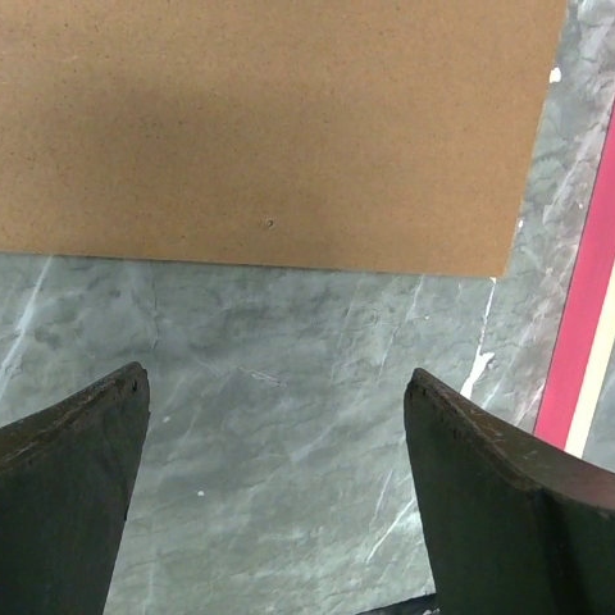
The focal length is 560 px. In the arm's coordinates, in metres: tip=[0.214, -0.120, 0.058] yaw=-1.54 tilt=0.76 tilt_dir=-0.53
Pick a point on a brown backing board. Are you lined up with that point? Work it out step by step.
Brown backing board: pixel (218, 131)
Going straight down, the gripper lands at: (216, 326)
Error right in the image ≈ 0.001 m
Error up in the image ≈ 0.065 m
Image right, in the arm's axes = (cos(yaw), sin(yaw)) = (cos(-1.54), sin(-1.54)) = (0.031, -1.000)
Image up, in the arm's axes = (-sin(yaw), cos(yaw)) = (1.000, 0.031)
Move = error right × image right + error up × image up = 0.001 × (0.031, -1.000) + 0.065 × (1.000, 0.031) = (0.065, 0.001) m
New position = tip + move = (0.214, -0.120) + (0.065, 0.001) = (0.279, -0.119) m
Distance to move = √(0.065² + 0.001²) = 0.065 m
Lined up (within 0.02 m)? 0.065 ≥ 0.02, so no
